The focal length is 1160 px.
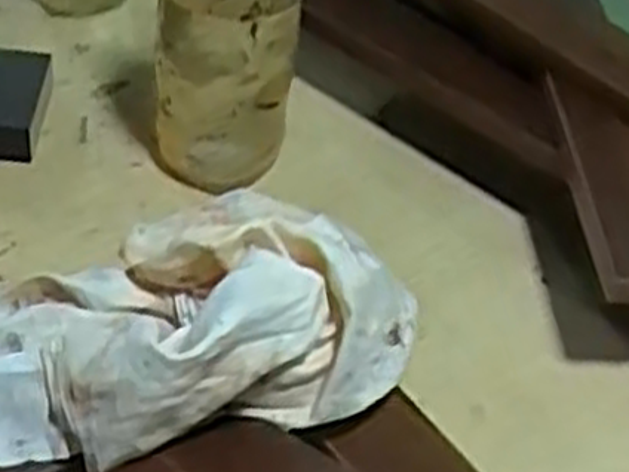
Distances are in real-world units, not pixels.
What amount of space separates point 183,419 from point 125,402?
2.5cm

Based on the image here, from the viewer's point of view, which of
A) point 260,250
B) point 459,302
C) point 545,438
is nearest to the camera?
point 260,250

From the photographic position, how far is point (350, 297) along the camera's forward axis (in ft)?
1.490

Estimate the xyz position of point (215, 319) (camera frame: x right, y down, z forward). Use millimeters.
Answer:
(-37, 31, 429)

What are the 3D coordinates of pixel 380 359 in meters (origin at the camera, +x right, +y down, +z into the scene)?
(0.026, 0.050, 0.471)

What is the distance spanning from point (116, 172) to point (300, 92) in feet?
0.375

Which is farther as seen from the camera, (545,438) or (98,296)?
(545,438)

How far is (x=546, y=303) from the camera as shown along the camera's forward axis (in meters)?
0.606

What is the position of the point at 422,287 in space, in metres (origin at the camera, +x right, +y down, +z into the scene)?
(0.056, 0.027, 0.619)

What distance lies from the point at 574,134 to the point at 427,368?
0.137 m

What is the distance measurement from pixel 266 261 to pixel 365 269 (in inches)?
1.91

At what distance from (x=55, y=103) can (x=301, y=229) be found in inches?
10.71

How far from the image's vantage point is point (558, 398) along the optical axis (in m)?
0.570

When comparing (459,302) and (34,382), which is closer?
(34,382)

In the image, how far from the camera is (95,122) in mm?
660

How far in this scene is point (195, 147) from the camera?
619 mm

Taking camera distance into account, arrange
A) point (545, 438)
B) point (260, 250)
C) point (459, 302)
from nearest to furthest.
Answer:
point (260, 250)
point (545, 438)
point (459, 302)

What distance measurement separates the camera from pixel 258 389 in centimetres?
46.0

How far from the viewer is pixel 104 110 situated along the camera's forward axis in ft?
2.175

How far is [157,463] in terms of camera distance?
0.449 m

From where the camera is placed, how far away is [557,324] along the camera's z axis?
0.597 metres

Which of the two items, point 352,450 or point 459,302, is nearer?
point 352,450

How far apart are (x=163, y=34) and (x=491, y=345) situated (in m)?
0.224
